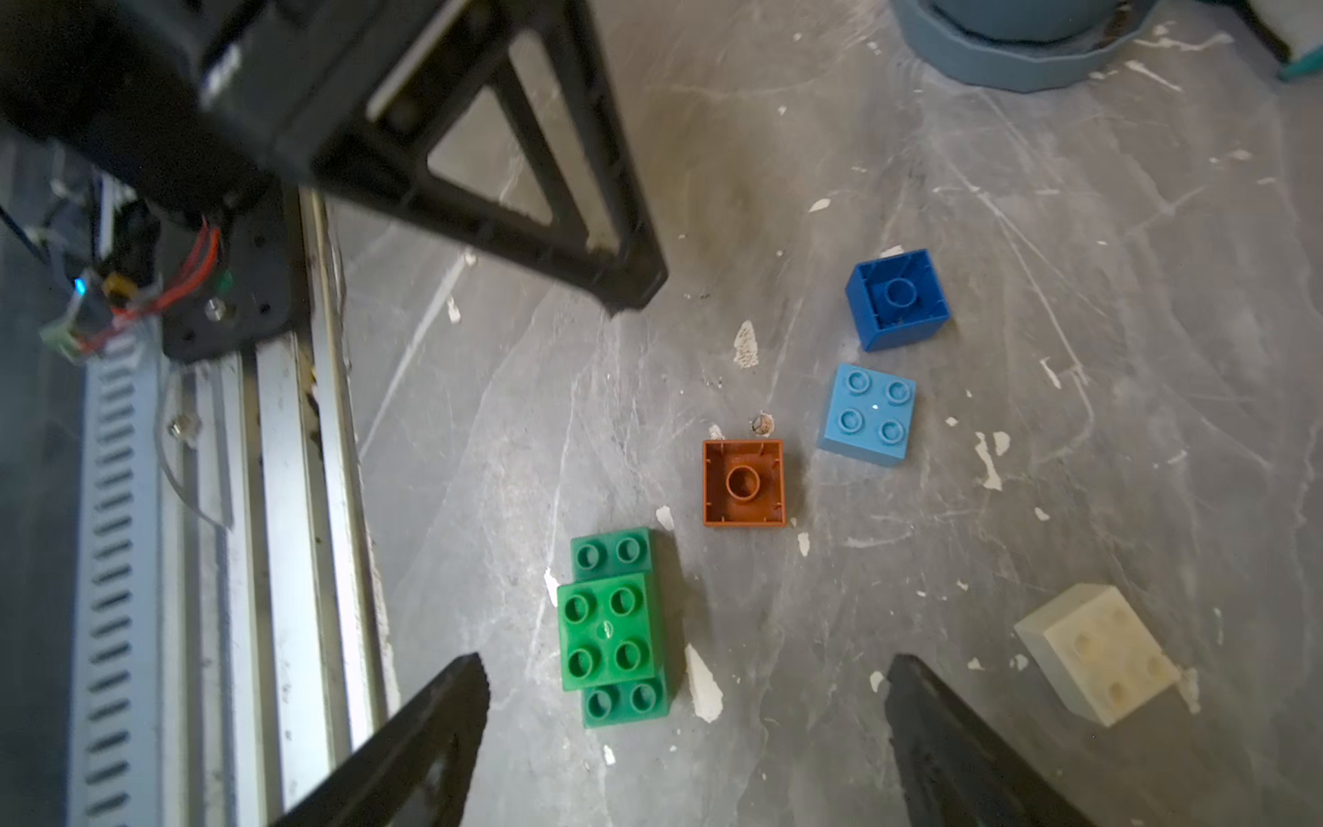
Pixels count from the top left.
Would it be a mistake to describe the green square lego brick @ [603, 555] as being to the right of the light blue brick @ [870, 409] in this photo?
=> Yes
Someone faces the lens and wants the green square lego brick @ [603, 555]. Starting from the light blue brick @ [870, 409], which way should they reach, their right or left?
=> Right
